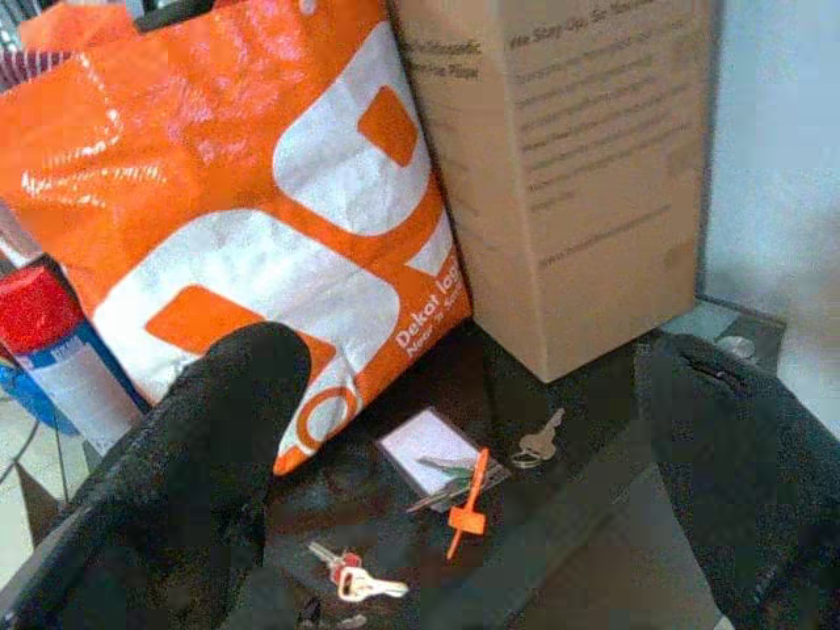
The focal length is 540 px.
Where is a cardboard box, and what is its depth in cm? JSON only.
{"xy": [565, 158], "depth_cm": 37.5}
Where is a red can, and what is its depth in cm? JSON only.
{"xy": [46, 330], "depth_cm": 43.6}
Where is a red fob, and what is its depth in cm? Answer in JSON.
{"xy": [352, 559], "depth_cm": 38.4}
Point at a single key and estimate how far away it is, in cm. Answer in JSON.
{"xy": [537, 445], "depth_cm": 42.3}
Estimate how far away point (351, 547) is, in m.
0.392
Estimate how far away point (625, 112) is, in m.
0.376
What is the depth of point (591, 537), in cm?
36.5
